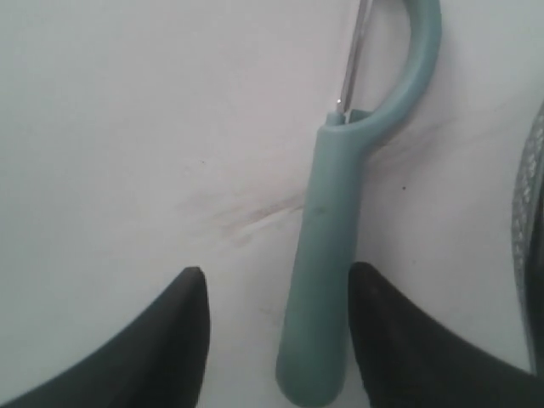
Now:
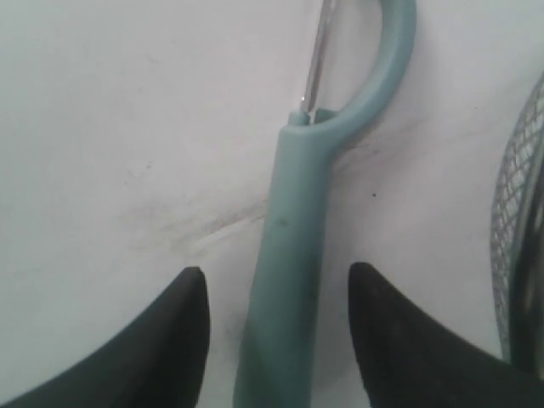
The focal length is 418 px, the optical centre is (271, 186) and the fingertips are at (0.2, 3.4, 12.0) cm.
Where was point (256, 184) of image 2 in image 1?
[296, 177]
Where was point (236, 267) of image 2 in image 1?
[277, 252]
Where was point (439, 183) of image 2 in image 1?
[465, 178]
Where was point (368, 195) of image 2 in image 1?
[398, 188]
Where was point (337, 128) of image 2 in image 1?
[370, 127]
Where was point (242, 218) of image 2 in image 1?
[284, 207]
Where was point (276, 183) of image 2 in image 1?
[315, 176]
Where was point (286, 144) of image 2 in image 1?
[323, 142]
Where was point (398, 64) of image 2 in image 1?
[426, 66]
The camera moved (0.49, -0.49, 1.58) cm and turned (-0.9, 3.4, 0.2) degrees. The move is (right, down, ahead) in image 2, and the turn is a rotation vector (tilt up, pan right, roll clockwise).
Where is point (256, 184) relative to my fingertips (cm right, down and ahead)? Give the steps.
In image 1: (296, 177)
Lens distortion: small
With the camera's turn undone = (296, 177) rotated by (0.9, -3.4, -0.2) degrees = (271, 170)
Disparity in x = 271 - 256 = 15 px
Pixels from centre = 271 - 271 = 0 px
Depth = (focal length * move right - pixels from centre * move ahead) / disparity = (418 * 0.49 - 0 * 1.58) / 15 = (204.82 - 0) / 15 = 204.82 / 15 = 13.7 cm
Right of the camera = (x - centre x) * depth / focal length = (256 - 271) * 13.7 / 418 = -0.5 cm
Down from the camera = (y - centre y) * depth / focal length = (184 - 186) * 13.7 / 418 = -0.1 cm
From the fingertips = (right, down, depth) - fingertips = (-0.5, -0.1, 13.7) - (0.2, 3.4, 12.0) = (-0.7, -3.5, 1.7) cm
Between the fingers? no
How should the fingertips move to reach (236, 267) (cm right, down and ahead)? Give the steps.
In image 1: (277, 252)
Lens distortion: small
With the camera's turn undone = (277, 252) rotated by (0.9, -3.4, -0.2) degrees = (252, 245)
Disparity in y = 245 - 267 = -22 px
Pixels from centre = 245 - 186 = 59 px
Depth = (focal length * move down - pixels from centre * move ahead) / disparity = (418 * (-0.49) - 59 * 1.58) / (-22) = (-204.82 - 93.22) / (-22) = -298.04 / (-22) = 13.5 cm
Right of the camera = (x - centre x) * depth / focal length = (236 - 271) * 13.5 / 418 = -1.1 cm
Down from the camera = (y - centre y) * depth / focal length = (267 - 186) * 13.5 / 418 = 2.6 cm
From the fingertips = (right, down, depth) - fingertips = (-1.1, 2.6, 13.5) - (0.2, 3.4, 12.0) = (-1.3, -0.8, 1.5) cm
Between the fingers? no
